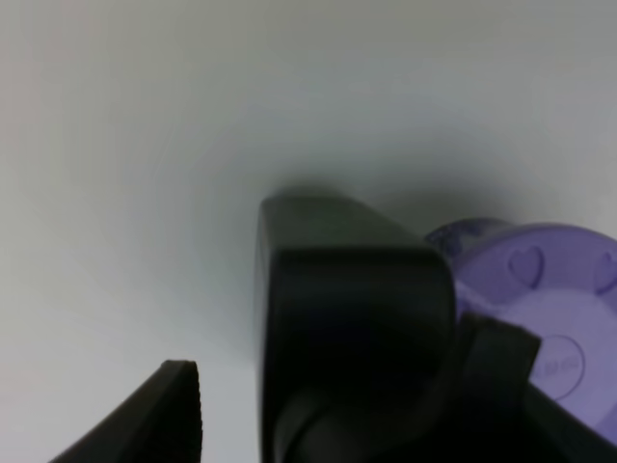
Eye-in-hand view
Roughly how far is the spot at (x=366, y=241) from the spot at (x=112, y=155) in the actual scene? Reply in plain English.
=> Between the spot at (x=366, y=241) and the spot at (x=112, y=155), the distance is 9.3 cm.
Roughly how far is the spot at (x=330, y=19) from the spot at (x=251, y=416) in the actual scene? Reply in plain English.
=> Between the spot at (x=330, y=19) and the spot at (x=251, y=416), the distance is 13.0 cm.
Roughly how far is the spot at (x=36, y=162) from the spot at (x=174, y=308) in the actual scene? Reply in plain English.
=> Between the spot at (x=36, y=162) and the spot at (x=174, y=308), the distance is 5.9 cm.
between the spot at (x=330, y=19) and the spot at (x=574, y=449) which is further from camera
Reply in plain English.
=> Out of the spot at (x=330, y=19) and the spot at (x=574, y=449), the one further from the camera is the spot at (x=330, y=19).
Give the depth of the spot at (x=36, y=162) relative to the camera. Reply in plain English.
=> The distance from the camera to the spot at (x=36, y=162) is 17.2 cm.
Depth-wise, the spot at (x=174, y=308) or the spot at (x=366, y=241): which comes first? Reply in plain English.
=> Checking the spot at (x=174, y=308) against the spot at (x=366, y=241), the one with less depth is the spot at (x=366, y=241).
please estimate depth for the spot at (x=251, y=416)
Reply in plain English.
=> In this image, the depth of the spot at (x=251, y=416) is roughly 19.6 cm.
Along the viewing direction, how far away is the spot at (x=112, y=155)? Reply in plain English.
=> The camera sees the spot at (x=112, y=155) at a depth of 17.5 cm.
